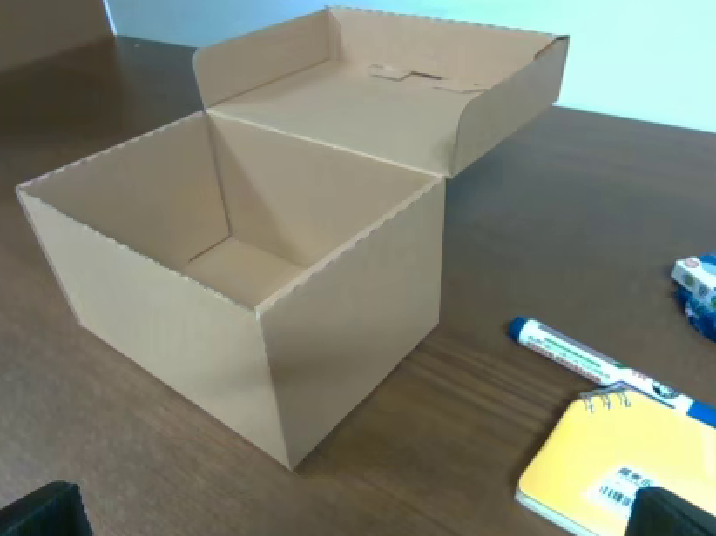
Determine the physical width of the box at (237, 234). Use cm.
About 31.1 cm across.

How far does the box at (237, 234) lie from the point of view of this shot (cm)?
About 43.7 cm from the camera.

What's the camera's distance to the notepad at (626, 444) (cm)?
I'd estimate 25.8 cm.

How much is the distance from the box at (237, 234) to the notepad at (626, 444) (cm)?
roughly 30.5 cm

